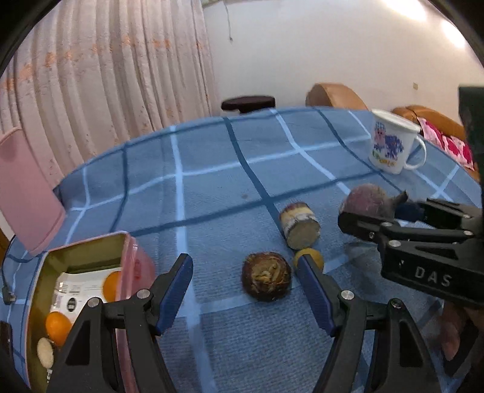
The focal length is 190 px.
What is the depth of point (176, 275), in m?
0.09
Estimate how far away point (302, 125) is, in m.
0.33
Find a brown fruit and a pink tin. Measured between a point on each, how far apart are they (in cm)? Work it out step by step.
Brown fruit: pixel (266, 277), depth ≈ 12.7 cm
Pink tin: pixel (133, 260), depth ≈ 12.5 cm
Offset in the image plane ≈ 10.4 cm
Depth offset = 12.7 - 12.5 = 0.2 cm
Straight-line distance = √(offset in the image plane² + depth offset²) = √(10.4² + 0.2²) = 10.4 cm
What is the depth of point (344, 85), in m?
1.10
